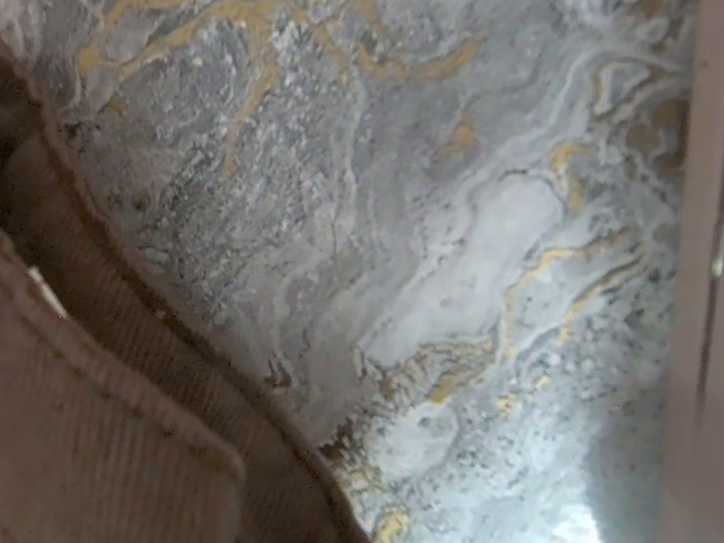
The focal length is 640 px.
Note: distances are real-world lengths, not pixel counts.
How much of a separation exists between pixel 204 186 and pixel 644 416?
0.273 ft

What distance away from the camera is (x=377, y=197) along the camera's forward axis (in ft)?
0.387

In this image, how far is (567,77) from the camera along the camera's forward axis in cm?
11.3

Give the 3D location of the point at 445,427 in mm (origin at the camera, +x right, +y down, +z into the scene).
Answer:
(13, 27, 125)

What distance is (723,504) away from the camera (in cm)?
9.6

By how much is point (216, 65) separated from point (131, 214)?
3.2 cm

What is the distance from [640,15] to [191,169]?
0.239ft

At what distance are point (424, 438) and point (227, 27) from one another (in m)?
0.079

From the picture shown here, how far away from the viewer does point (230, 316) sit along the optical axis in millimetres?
123

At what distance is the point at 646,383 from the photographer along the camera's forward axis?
0.397ft

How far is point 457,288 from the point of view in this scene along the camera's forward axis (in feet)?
0.393

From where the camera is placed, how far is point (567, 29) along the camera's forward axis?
11.2 centimetres

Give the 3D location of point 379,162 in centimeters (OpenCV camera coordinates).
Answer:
(0.1, -1.7, 11.7)

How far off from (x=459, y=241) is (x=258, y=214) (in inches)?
1.38

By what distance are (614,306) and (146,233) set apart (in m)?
0.082

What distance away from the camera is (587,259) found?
11.8 cm

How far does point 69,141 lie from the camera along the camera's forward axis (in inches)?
4.68

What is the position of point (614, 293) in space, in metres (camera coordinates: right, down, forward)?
(0.037, 0.004, 0.119)
